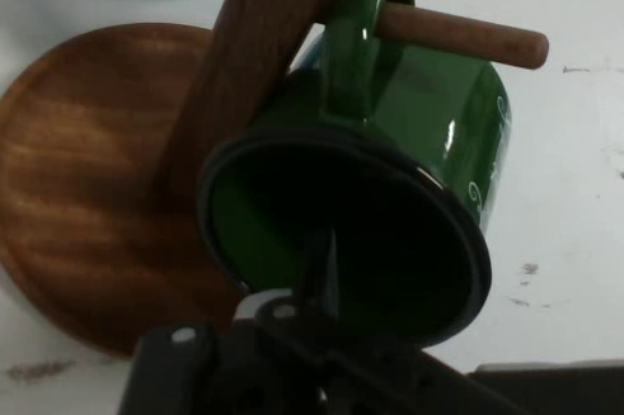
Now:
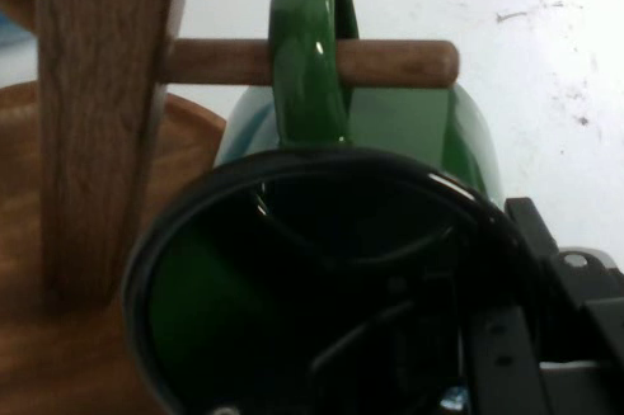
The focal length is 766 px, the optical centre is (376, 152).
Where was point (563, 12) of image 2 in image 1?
[623, 78]
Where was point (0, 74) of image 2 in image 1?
[147, 13]
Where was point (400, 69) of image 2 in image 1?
[501, 45]
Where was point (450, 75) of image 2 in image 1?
[538, 57]
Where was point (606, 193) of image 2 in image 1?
out of view
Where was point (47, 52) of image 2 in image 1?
out of view
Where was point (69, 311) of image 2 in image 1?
[165, 211]
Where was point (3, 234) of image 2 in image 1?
[126, 137]
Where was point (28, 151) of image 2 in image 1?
[159, 78]
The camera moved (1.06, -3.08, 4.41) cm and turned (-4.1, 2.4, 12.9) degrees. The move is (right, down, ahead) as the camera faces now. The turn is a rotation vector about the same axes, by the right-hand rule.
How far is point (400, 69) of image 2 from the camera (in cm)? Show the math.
Match in image 1: (501, 45)
Lens distortion: small
Corrected for the turn = (501, 45) rotated by (4.1, -2.4, -12.9) degrees = (437, -32)
Disparity in y = -32 - 69 = -101 px
Pixels from centre = -32 - 152 = -184 px
Depth = (focal length × move down - pixels from centre × move ahead) / disparity = (766 × (-3.08) - (-184) × 4.41) / (-101) = (-2359.28 - (-811.44)) / (-101) = -1547.84 / (-101) = 15.3 cm
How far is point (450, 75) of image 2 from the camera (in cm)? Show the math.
Match in image 1: (538, 57)
Lens distortion: small
Corrected for the turn = (538, 57) rotated by (4.1, -2.4, -12.9) degrees = (475, -28)
Disparity in y = -28 - 75 = -103 px
Pixels from centre = -28 - 152 = -180 px
Depth = (focal length × move down - pixels from centre × move ahead) / disparity = (766 × (-3.08) - (-180) × 4.41) / (-103) = (-2359.28 - (-793.8)) / (-103) = -1565.48 / (-103) = 15.2 cm
